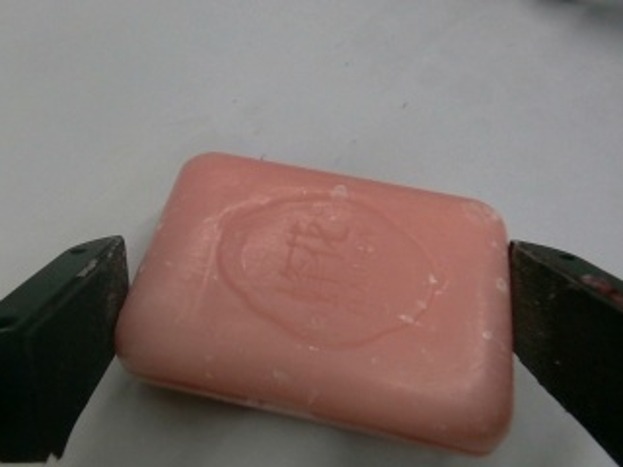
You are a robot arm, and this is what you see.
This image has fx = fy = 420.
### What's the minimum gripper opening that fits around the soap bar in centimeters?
4.7

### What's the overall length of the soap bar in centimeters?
6.9

